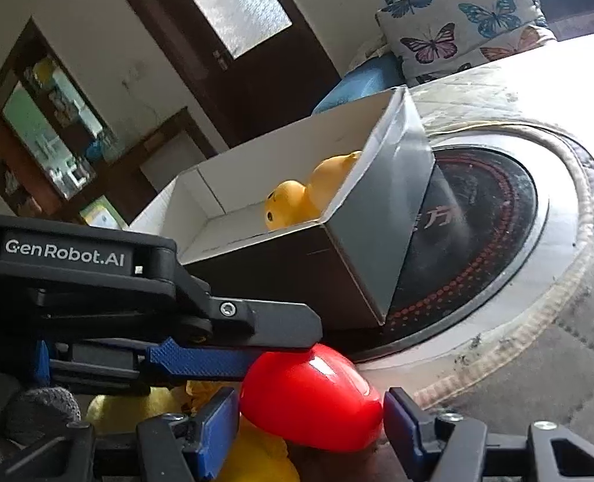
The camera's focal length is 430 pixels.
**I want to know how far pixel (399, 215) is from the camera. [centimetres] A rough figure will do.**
approximately 26 cm

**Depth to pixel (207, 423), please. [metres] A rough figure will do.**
approximately 0.10 m

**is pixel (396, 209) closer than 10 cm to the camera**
no

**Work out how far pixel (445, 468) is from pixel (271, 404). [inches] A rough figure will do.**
approximately 3 in

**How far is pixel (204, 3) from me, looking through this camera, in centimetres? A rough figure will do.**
approximately 236 cm

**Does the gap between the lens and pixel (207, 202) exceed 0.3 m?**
yes

